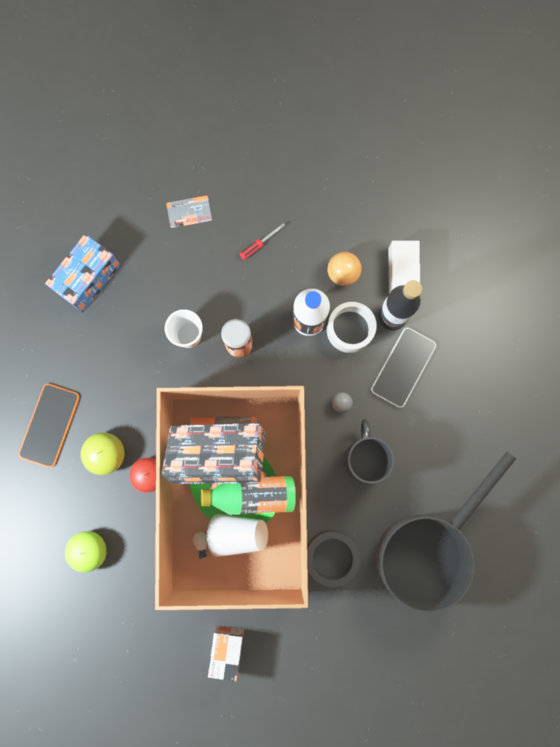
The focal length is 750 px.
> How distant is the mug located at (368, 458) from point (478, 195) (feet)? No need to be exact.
2 feet.
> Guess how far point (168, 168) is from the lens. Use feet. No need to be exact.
5 feet.
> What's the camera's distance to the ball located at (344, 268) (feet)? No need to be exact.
5 feet.
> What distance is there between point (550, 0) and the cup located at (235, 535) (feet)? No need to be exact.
4 feet.
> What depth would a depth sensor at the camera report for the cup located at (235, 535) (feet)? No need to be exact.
4 feet.
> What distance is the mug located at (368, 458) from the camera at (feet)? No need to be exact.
5 feet.
